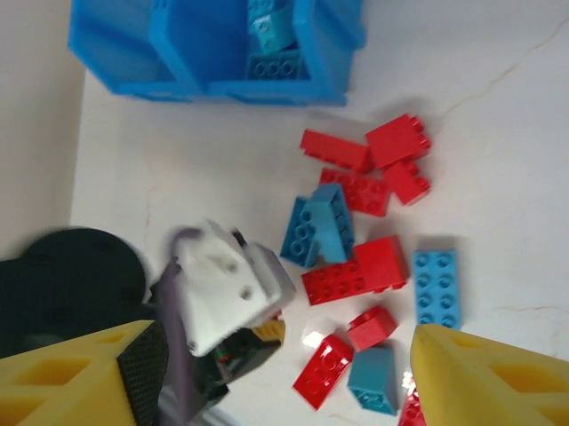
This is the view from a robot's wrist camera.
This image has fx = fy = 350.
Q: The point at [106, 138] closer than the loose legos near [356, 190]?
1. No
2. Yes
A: 1.
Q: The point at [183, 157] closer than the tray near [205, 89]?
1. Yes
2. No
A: 2.
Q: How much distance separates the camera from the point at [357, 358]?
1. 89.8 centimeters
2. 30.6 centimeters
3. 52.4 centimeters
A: 2.
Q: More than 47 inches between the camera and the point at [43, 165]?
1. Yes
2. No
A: 2.
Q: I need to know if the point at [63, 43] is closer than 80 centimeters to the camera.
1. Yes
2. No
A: 1.
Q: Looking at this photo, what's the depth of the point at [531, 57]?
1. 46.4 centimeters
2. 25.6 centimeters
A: 2.
